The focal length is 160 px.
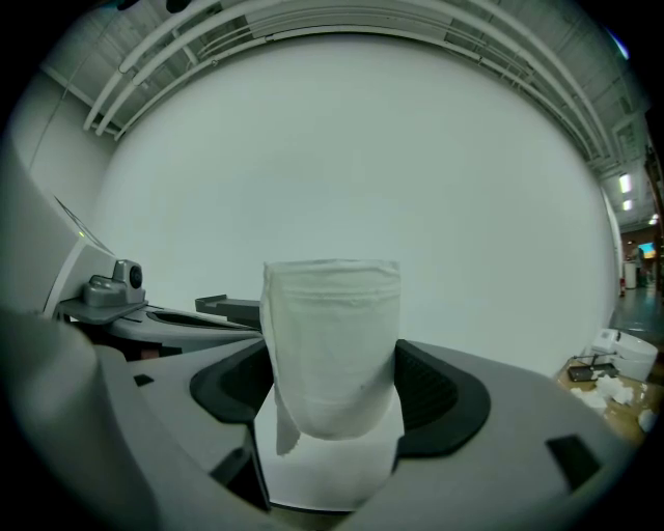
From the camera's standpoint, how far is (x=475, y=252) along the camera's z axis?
0.282 meters

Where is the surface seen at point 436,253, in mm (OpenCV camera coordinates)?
(211, -21, 289)

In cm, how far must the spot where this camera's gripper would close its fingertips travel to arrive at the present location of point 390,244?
24.2

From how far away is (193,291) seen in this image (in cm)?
31.4

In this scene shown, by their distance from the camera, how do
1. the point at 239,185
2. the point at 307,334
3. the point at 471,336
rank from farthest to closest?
the point at 239,185
the point at 471,336
the point at 307,334

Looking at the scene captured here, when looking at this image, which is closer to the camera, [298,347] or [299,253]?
[298,347]

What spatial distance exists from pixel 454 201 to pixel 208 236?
1.954ft

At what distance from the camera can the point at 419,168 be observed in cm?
30.7

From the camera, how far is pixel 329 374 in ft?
0.219

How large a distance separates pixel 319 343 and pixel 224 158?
52.8 centimetres

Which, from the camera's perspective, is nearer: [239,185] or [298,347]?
[298,347]

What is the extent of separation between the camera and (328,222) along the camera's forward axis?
1.009 ft

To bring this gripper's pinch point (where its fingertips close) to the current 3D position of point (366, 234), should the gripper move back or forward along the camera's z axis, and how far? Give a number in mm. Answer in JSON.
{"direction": "forward", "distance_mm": 194}

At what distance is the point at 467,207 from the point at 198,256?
0.664 meters

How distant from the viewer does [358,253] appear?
298mm

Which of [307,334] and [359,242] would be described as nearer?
[307,334]

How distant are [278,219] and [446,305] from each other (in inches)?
15.60

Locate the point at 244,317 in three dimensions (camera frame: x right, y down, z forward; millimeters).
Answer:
(-131, 79, 205)

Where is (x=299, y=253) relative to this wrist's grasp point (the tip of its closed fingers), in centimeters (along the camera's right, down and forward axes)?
(-6.1, -7.3, 19.9)

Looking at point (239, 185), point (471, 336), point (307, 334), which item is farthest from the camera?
point (239, 185)

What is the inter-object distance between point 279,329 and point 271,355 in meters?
0.017

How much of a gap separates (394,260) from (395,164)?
8.88 inches

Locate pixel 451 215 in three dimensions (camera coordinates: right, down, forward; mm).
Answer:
(264, -109, 293)

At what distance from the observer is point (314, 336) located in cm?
6.6

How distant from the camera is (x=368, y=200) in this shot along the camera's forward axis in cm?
30.6

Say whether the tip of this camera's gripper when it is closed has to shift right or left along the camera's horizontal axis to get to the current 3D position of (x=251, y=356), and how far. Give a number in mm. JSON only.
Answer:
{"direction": "left", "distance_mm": 30}

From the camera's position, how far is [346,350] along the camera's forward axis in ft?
0.220
